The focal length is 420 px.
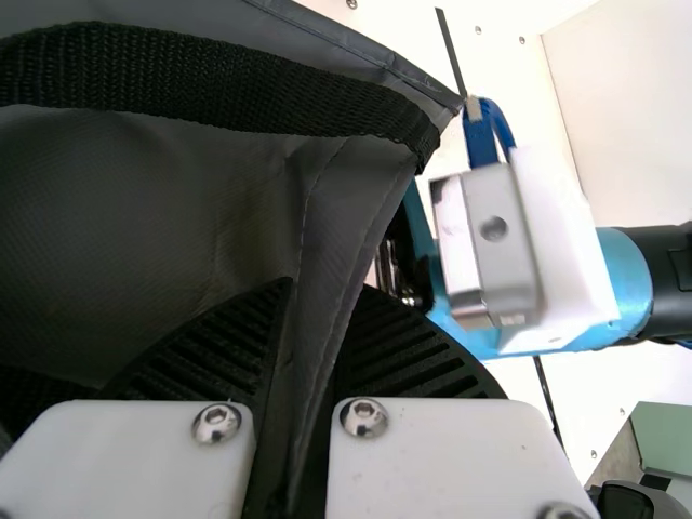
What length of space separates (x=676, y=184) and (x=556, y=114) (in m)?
0.213

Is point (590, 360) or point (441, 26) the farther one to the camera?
point (590, 360)

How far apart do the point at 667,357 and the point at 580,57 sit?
525 millimetres

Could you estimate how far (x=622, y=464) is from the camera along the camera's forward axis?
2.110m

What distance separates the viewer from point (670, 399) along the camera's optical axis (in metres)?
0.716

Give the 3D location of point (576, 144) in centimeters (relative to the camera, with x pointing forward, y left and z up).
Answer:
(73.2, -40.4, 19.0)

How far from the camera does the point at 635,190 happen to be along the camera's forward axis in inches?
26.86

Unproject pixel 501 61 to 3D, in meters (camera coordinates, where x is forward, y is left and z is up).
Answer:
(0.631, -0.234, 0.289)

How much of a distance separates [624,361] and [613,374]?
5.6cm

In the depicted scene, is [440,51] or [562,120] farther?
[562,120]

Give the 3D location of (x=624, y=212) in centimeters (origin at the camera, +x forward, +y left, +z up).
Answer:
(70.3, -46.9, 6.8)

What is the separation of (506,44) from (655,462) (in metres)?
2.454

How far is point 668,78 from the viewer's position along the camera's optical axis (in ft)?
2.016

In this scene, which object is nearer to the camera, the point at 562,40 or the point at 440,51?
the point at 440,51

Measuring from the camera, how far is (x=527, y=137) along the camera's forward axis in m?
0.644

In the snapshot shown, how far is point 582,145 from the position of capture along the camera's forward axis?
727 millimetres

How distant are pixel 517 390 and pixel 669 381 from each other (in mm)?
378

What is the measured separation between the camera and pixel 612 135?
688mm

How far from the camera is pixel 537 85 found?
69.6 cm

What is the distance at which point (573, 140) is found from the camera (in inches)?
28.93

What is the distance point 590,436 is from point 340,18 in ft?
2.215
